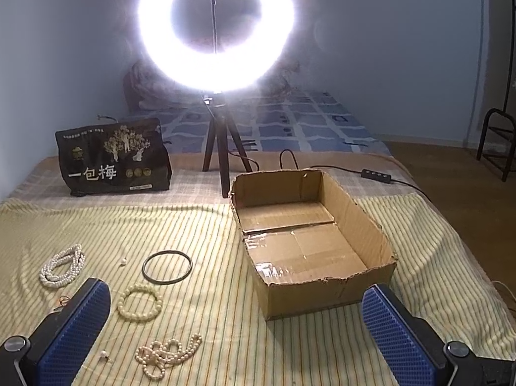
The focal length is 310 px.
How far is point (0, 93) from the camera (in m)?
0.558
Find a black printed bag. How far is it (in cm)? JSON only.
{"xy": [117, 157], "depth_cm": 58.5}
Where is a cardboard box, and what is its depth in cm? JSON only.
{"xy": [318, 251], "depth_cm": 42.3}
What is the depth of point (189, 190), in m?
0.615
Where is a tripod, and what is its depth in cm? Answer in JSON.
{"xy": [221, 121], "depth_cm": 58.1}
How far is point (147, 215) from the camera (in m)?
0.531
